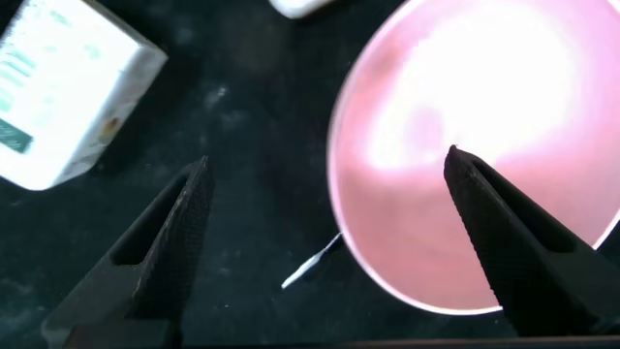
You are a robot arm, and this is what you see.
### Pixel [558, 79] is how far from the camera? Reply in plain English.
I'd say 15.2 cm.

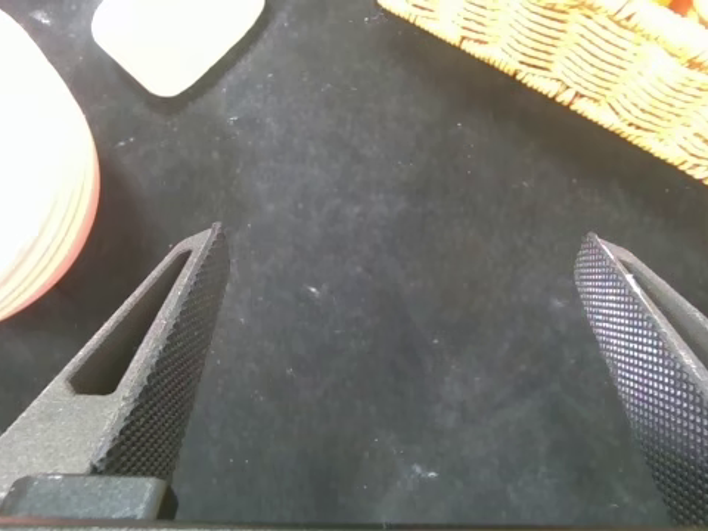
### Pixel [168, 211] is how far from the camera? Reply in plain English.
I'd say 24.4 cm.

